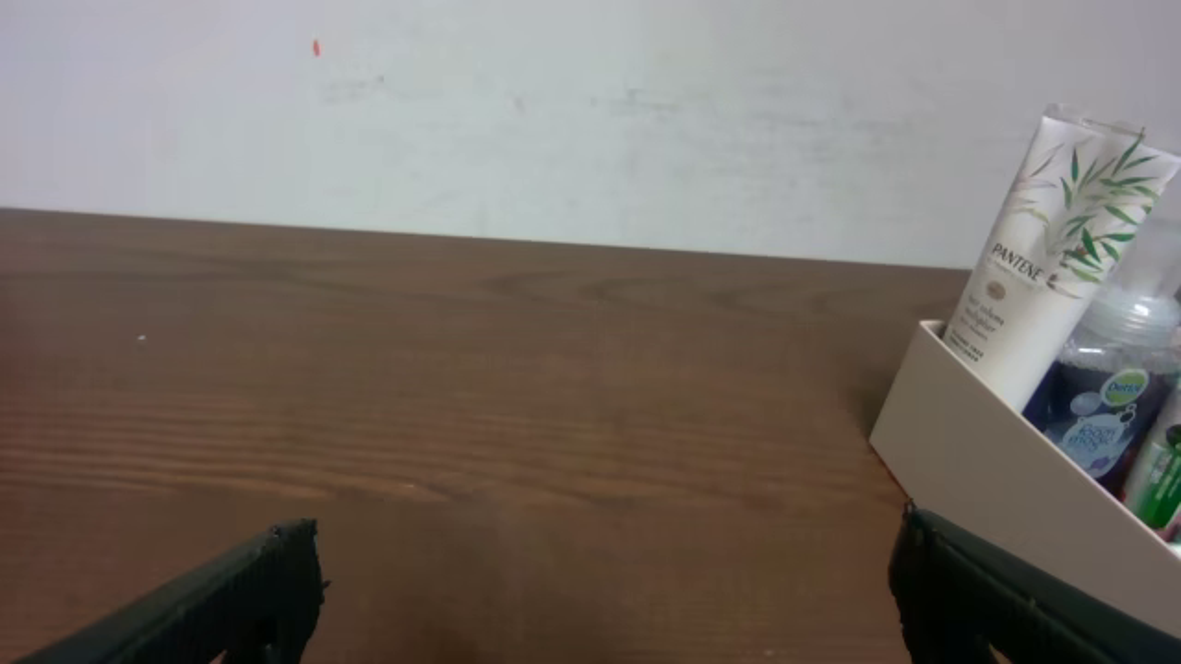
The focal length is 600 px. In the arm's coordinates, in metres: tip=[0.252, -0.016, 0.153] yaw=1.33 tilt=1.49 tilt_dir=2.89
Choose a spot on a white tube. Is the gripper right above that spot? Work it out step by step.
White tube: at (1093, 177)
Where the gripper would land: below the picture
Gap right in the picture ≈ 0.214 m
Gap up in the picture ≈ 0.193 m
Picture right, in the arm's axes = (cos(yaw), sin(yaw)) = (cos(1.33), sin(1.33)) = (0.238, 0.971)
Picture up, in the arm's axes = (-sin(yaw), cos(yaw)) = (-0.971, 0.238)
Move = gap right · picture right + gap up · picture up = 0.214 · (0.238, 0.971) + 0.193 · (-0.971, 0.238) = (-0.136, 0.254) m
Target = tip + move = (0.252, -0.016) + (-0.136, 0.254) = (0.116, 0.238) m
Distance to move = √((-0.136)² + 0.254²) = 0.288 m
Lined up (within 0.02 m)? 0.288 ≥ 0.02, so no
